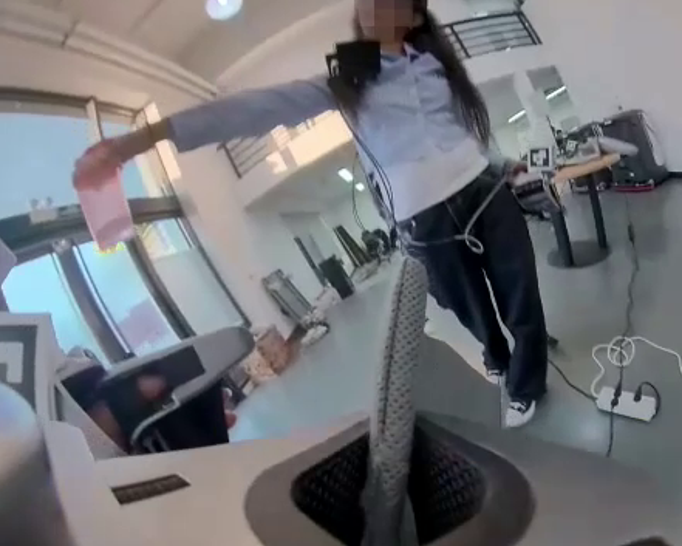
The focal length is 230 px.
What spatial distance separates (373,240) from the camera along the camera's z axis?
5.462 meters

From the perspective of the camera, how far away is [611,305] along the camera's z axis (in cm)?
74.9

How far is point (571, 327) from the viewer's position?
0.854 meters

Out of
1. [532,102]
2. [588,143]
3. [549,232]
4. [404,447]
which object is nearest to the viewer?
[404,447]

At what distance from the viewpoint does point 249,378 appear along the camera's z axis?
9.280 feet

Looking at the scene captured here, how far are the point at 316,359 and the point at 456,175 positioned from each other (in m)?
2.371

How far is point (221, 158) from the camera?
3.605 meters

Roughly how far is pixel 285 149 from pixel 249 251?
1595mm

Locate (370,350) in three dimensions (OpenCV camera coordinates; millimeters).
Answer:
(248, 691, 2013)

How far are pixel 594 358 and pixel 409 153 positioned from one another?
1173 millimetres

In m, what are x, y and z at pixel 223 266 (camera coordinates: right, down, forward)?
(-1.549, -0.094, 3.060)

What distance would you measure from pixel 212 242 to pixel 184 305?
2.816 feet

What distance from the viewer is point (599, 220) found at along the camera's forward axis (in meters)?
1.115

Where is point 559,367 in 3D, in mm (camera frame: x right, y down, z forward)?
(986, 432, 732)

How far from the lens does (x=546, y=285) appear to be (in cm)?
126.6

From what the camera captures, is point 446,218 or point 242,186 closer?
point 446,218

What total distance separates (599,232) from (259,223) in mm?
4325

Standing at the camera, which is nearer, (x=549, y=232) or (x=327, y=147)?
(x=549, y=232)

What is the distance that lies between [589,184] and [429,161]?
1.720 metres

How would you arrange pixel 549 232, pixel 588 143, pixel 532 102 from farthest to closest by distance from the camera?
pixel 532 102, pixel 549 232, pixel 588 143

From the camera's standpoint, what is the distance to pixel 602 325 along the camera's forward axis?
27.97 inches

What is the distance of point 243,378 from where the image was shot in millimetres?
2799

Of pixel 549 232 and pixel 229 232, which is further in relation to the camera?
pixel 229 232
